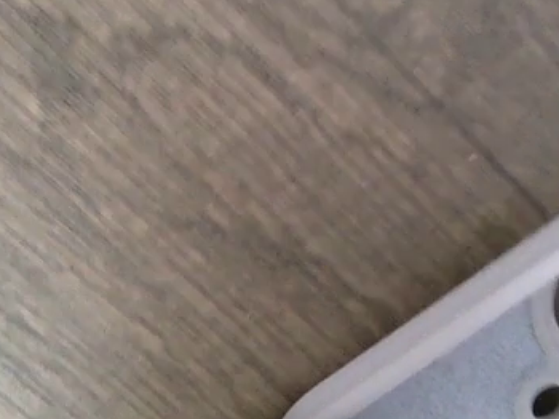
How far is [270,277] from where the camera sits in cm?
9.8

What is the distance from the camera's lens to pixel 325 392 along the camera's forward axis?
9.8 cm

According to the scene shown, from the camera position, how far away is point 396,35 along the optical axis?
9.8 centimetres

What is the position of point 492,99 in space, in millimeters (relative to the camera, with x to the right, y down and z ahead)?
(34, -17, 100)

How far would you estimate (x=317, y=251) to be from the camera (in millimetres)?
98

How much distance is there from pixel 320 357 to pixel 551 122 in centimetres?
5.4

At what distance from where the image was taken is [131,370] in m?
0.096

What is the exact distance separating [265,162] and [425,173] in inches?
1.01

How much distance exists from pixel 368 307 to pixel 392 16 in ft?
0.150

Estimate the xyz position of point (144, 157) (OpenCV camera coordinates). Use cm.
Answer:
(-2.0, -0.8, 9.4)

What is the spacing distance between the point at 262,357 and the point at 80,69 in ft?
0.170

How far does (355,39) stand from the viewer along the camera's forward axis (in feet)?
0.318

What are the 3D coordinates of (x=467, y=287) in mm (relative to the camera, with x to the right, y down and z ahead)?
(31, 13, 101)

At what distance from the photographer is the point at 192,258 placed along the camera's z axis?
0.316ft

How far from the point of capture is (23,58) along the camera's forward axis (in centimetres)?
9.1

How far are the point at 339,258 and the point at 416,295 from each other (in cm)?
1.4

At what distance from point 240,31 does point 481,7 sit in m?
0.038

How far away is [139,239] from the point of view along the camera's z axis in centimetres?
9.5
